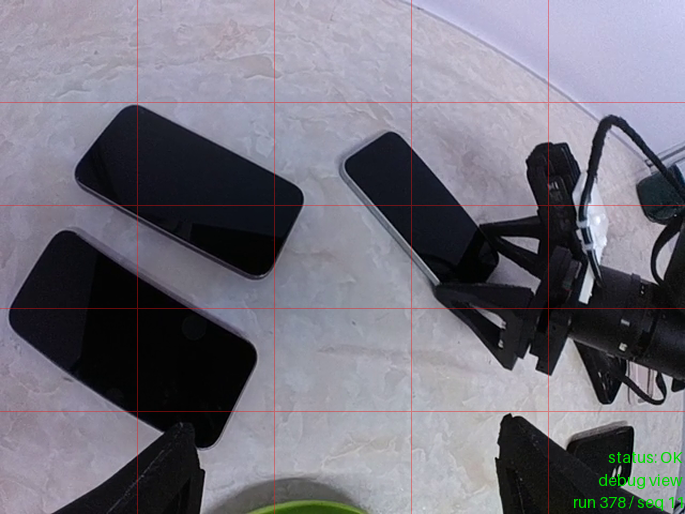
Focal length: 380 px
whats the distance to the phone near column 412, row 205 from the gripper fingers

roughly 224mm

